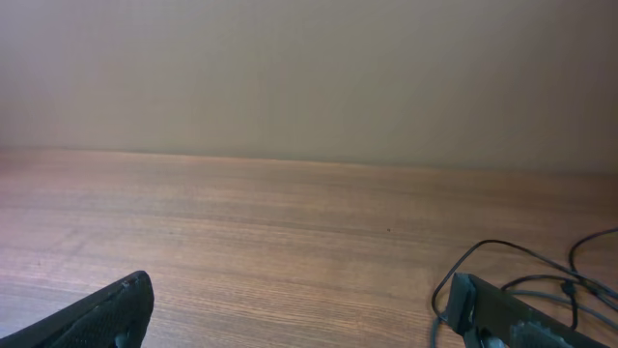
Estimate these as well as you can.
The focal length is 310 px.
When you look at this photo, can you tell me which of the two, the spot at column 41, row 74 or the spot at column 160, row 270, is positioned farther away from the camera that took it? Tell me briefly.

Looks like the spot at column 41, row 74.

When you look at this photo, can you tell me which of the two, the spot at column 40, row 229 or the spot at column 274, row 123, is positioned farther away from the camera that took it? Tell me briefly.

Looks like the spot at column 274, row 123.

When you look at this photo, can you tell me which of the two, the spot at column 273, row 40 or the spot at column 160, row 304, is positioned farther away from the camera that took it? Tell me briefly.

Looks like the spot at column 273, row 40.

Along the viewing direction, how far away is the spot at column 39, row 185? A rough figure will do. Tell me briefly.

Somewhere near 58 centimetres.

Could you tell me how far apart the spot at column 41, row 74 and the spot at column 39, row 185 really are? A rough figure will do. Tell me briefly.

approx 27 centimetres

